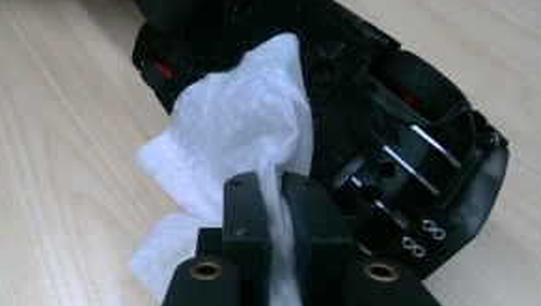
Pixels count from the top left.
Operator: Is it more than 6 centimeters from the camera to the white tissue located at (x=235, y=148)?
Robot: yes
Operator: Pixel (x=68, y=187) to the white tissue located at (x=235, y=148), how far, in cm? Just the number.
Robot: 9.1
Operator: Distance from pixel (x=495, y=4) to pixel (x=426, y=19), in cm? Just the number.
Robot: 3.9
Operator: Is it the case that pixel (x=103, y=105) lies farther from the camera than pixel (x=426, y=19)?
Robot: no
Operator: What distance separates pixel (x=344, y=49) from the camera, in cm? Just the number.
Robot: 11.1
